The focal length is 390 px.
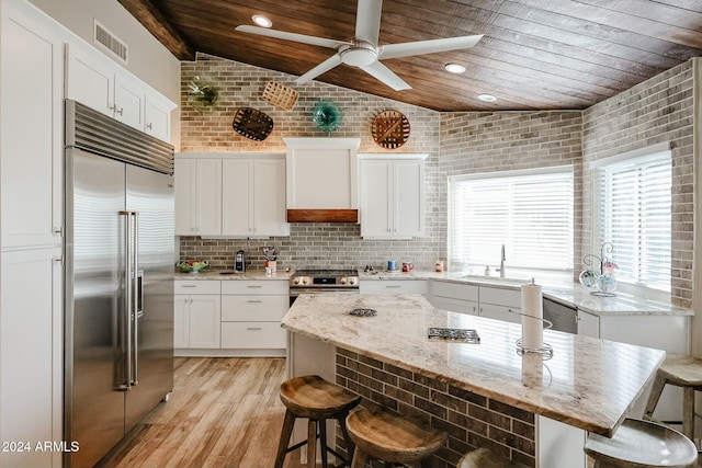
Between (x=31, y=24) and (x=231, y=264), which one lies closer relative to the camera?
(x=31, y=24)

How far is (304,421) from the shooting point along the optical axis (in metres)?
2.35

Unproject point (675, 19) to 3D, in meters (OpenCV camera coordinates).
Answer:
(1.87, -1.24, 2.26)

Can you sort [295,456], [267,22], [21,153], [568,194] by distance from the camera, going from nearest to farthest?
[21,153] → [295,456] → [267,22] → [568,194]

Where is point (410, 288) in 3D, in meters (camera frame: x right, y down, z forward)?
(0.67, 0.61, 4.39)

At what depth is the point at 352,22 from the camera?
122 inches

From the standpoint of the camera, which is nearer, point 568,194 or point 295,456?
point 295,456

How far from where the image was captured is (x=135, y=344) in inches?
98.5

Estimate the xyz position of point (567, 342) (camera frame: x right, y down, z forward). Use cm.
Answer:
(103, 51, 186)

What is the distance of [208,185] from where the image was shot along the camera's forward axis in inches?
180

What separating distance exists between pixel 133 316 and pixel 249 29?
74.6 inches

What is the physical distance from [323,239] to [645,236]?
3264 mm

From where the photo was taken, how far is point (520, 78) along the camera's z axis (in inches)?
136

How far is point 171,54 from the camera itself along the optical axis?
467cm

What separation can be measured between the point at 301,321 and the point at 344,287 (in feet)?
7.01

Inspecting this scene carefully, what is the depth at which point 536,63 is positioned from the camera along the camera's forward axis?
3.11 m

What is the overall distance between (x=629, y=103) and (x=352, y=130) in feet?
9.26

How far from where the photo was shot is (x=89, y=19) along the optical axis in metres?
3.17

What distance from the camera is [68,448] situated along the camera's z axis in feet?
6.61

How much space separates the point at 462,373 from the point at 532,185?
3.51 metres

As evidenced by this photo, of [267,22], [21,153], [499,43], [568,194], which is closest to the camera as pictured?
[21,153]

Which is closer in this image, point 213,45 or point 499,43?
point 499,43

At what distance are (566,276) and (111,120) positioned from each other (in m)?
4.30
